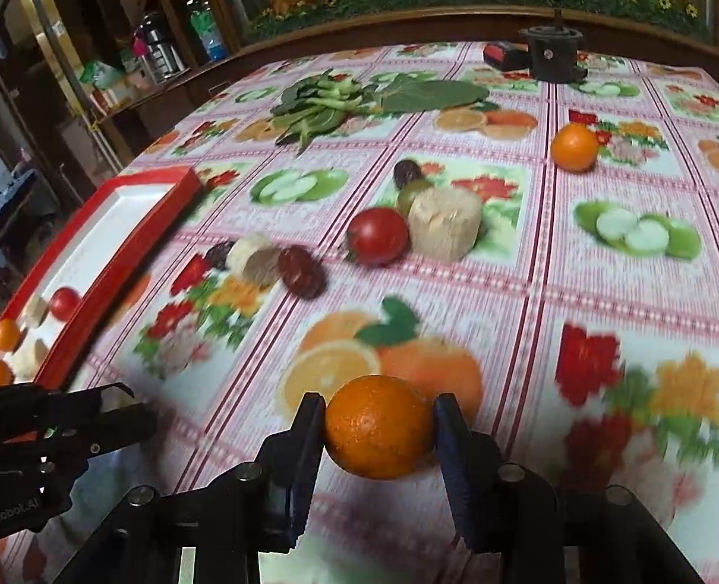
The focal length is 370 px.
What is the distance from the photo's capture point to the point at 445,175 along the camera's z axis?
23.4 cm

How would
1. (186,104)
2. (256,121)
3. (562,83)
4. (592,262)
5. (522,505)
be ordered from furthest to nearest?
(186,104), (256,121), (562,83), (592,262), (522,505)

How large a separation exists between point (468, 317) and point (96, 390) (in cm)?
19.6

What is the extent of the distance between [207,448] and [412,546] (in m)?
0.10

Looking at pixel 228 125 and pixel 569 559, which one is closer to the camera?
pixel 569 559

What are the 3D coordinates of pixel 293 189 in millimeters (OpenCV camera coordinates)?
(-51, -78, 267)

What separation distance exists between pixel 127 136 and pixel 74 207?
6.684ft

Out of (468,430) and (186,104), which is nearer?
(468,430)

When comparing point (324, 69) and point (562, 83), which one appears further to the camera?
point (324, 69)

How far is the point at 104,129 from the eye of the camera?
5.230 feet

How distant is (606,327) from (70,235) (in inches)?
20.21

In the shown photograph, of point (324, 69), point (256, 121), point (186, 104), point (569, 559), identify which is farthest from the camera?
point (186, 104)

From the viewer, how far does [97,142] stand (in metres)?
1.63

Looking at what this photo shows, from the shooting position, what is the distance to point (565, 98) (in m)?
0.28

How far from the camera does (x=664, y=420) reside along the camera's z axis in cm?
10.2

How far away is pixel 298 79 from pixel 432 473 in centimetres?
54.7

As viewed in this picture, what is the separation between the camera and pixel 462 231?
16.8cm

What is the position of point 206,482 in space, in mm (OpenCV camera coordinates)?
(-71, 85, 139)

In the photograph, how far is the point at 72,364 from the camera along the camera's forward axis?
8.15 inches

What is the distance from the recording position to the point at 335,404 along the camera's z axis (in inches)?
4.34

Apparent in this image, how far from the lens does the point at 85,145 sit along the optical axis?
121.43 inches

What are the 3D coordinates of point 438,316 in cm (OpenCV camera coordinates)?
(3.6, 1.1, 16.6)

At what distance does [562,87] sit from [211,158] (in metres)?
0.40
